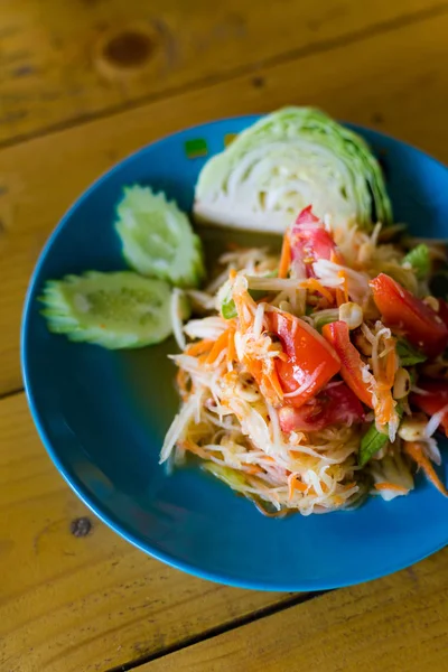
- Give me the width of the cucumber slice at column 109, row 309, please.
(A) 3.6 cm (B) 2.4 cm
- A
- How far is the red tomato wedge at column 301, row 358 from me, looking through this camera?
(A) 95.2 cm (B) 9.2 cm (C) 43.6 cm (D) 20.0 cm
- C
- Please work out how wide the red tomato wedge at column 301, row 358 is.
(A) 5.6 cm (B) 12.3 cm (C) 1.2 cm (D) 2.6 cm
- D
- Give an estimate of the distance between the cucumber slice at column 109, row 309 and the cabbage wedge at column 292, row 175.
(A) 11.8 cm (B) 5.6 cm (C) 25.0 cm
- A
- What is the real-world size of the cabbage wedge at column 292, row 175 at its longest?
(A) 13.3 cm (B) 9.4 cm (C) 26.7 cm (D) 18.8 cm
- B
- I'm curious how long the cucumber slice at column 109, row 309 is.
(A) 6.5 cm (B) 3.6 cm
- A
